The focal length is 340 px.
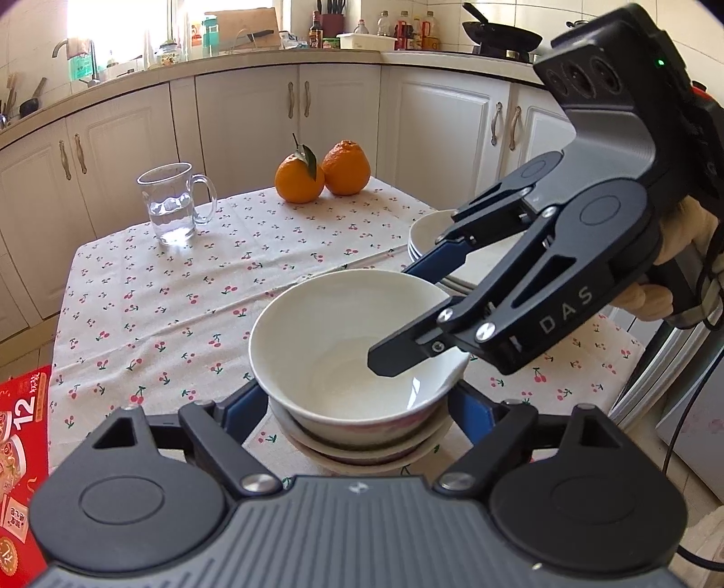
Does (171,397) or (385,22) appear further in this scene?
(385,22)

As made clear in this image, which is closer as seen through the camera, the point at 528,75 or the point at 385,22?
the point at 528,75

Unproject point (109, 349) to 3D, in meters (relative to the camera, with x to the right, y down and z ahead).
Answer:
(-0.246, 0.045, 0.265)

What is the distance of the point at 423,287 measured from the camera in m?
0.186

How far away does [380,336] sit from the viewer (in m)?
0.201

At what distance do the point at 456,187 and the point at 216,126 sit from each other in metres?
0.878

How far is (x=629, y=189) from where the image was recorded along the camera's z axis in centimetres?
8.6

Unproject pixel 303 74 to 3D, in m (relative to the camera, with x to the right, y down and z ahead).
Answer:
(-0.202, -0.848, 1.025)

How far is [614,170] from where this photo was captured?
0.099 metres

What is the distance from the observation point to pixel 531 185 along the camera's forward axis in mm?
157

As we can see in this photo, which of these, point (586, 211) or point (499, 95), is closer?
point (586, 211)

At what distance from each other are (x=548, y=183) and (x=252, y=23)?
5.487 feet

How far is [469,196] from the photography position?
109.5 cm

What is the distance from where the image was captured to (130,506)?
1.69 inches

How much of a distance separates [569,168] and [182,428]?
7.58 inches

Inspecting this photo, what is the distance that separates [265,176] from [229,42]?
2.312ft

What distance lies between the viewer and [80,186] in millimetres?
784

